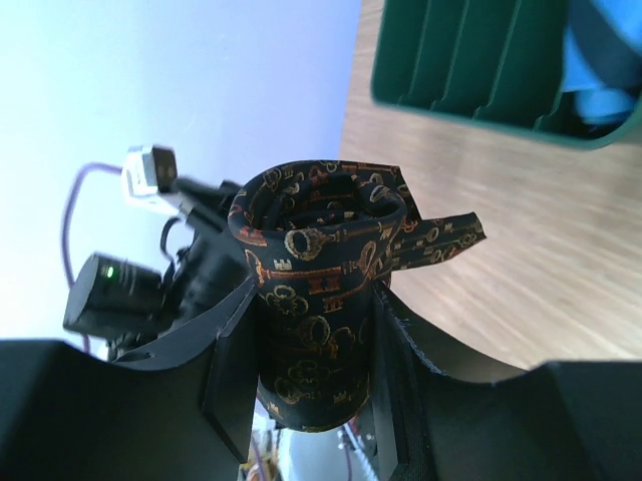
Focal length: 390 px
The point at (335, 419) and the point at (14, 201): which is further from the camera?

the point at (14, 201)

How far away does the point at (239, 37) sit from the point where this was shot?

680mm

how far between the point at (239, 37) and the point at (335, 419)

707mm

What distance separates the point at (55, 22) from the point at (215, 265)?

548mm

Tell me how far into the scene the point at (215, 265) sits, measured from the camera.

321mm

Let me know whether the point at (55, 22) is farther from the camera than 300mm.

yes

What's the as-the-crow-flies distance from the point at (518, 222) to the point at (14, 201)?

772mm

